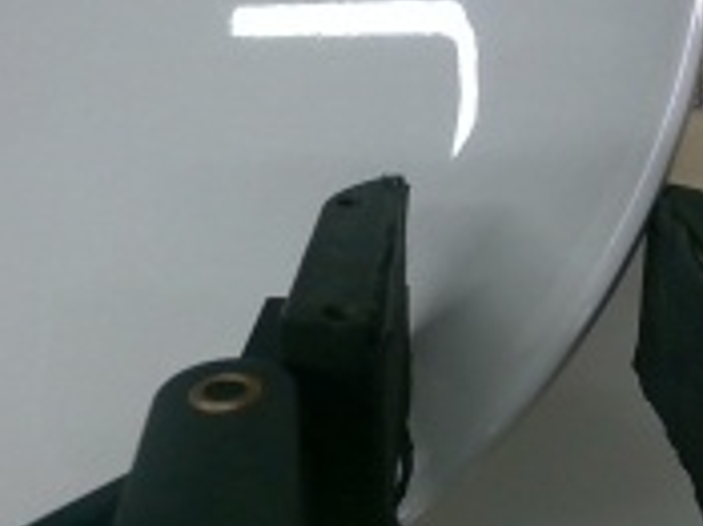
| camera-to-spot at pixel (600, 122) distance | 0.099 m. |
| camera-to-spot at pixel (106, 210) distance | 0.159 m. |
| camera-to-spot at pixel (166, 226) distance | 0.150 m. |
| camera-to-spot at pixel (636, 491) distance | 0.169 m. |
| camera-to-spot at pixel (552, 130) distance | 0.107 m. |
